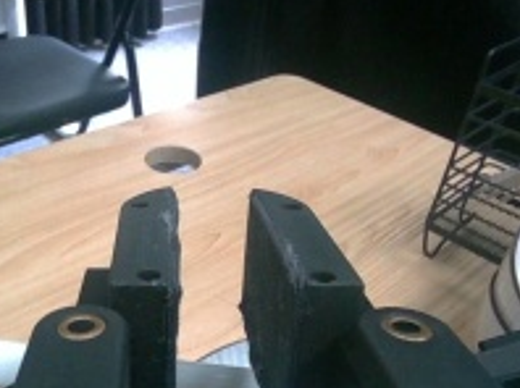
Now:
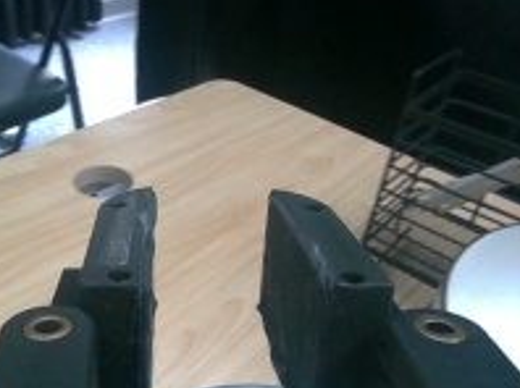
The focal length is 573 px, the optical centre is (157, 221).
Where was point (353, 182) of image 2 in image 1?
[417, 171]
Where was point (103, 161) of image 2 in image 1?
[173, 142]
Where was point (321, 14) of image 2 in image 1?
[384, 23]
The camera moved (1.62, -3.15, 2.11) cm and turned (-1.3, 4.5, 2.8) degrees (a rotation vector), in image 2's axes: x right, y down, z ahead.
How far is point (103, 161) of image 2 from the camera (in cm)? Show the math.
Match in image 1: (173, 142)
Lens distortion: small
Corrected for the turn = (173, 142) rotated by (1.3, -4.5, -2.8) degrees = (124, 129)
Shift in y = 129 − 161 = -32 px
Pixels from centre = 129 − 221 = -92 px
Depth = (focal length × move down − pixels from centre × move ahead) ÷ shift = (573 × (-3.15) − (-92) × 2.11) ÷ (-32) = (-1804.95 − (-194.12)) ÷ (-32) = -1610.83 ÷ (-32) = 50.3 cm
